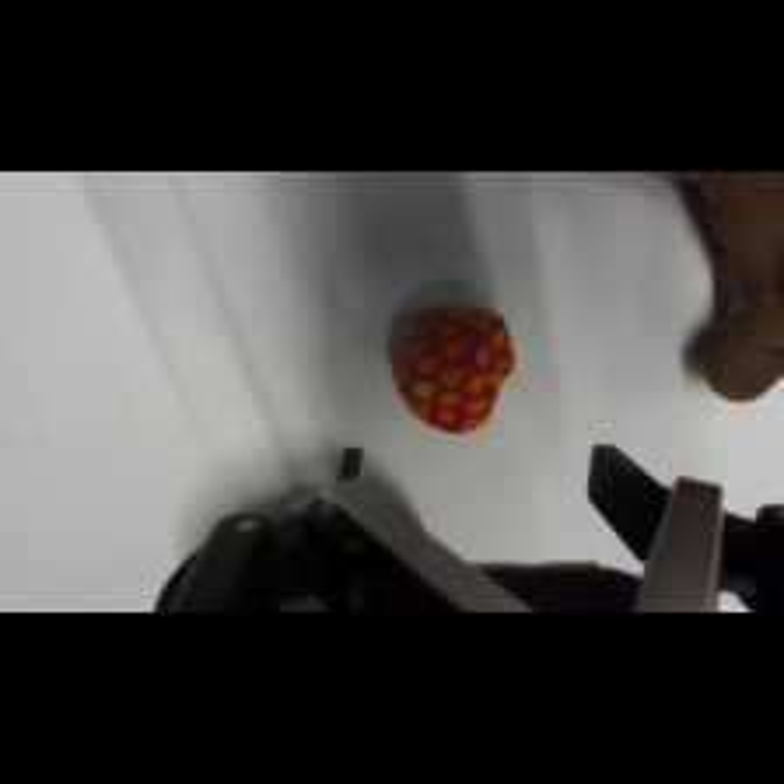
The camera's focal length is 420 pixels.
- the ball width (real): 6 cm
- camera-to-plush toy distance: 23 cm
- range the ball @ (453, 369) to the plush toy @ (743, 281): 17 cm
